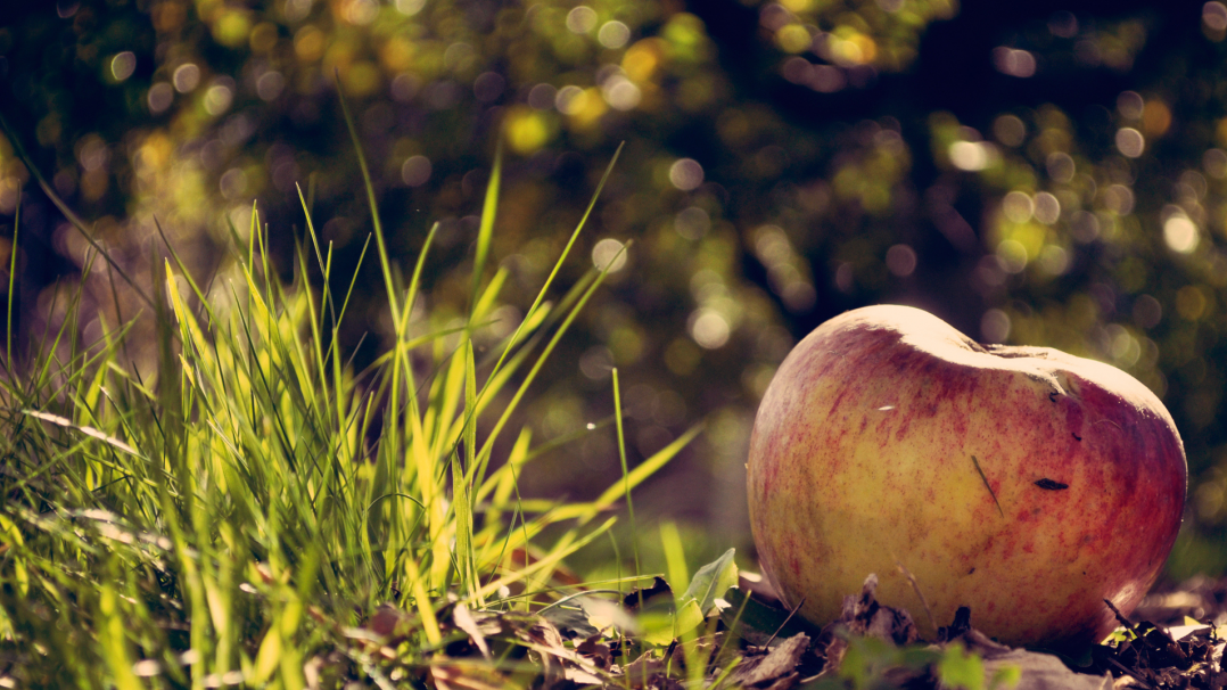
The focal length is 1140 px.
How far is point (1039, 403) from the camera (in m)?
0.20
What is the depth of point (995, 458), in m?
0.20
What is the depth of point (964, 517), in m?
0.20
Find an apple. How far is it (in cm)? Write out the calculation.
Position in the image: (961, 479)
Opposite edges: (751, 441), (1179, 524)
Size in pixels = √((1179 − 751)² + (524 − 441)²) = 436 px
True size ≈ 7.9 cm
Distance from the camera = focal length × true size ÷ size in pixels = 1140 × 7.9 ÷ 436 = 20.7 cm
